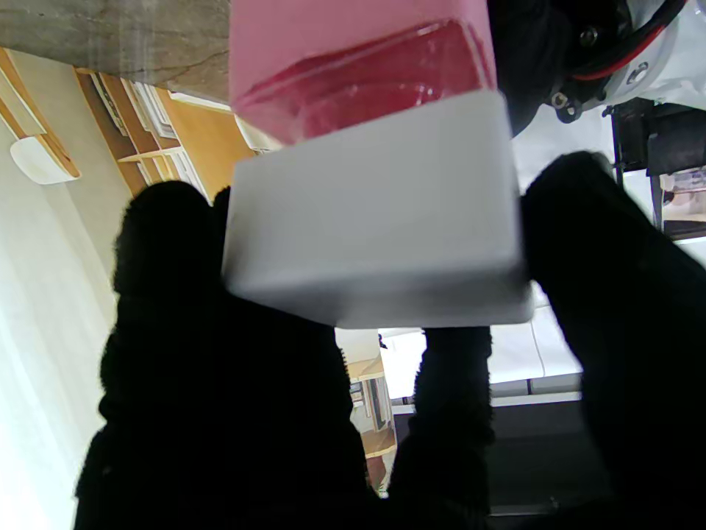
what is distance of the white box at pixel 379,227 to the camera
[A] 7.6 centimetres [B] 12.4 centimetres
A
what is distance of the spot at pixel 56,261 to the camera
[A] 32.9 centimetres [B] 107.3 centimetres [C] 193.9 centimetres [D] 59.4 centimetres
A
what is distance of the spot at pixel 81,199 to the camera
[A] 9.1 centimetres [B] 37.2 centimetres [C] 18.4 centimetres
B
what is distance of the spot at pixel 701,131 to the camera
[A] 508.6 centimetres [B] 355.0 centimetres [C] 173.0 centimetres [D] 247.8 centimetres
B
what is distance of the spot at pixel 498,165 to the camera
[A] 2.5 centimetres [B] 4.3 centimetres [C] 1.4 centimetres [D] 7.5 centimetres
D
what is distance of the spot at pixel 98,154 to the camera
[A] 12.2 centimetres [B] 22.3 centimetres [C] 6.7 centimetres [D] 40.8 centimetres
D
